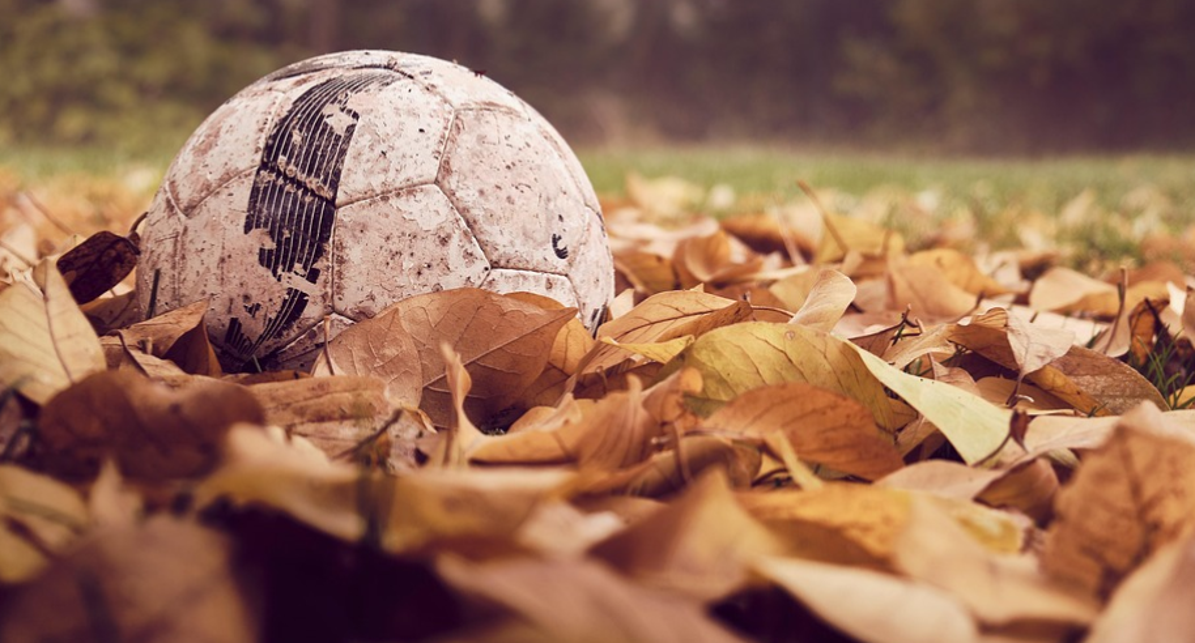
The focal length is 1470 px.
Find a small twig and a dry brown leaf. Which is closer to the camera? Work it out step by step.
Small twig: at (824, 214), depth ≈ 89.9 cm
Dry brown leaf: at (383, 498), depth ≈ 44.8 cm
Comparison: 44.8 < 89.9
Closer: dry brown leaf
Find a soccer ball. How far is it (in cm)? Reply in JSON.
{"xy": [365, 204], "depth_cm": 65.2}
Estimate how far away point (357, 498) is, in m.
0.445
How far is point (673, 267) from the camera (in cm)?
89.1
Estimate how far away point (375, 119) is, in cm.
66.6
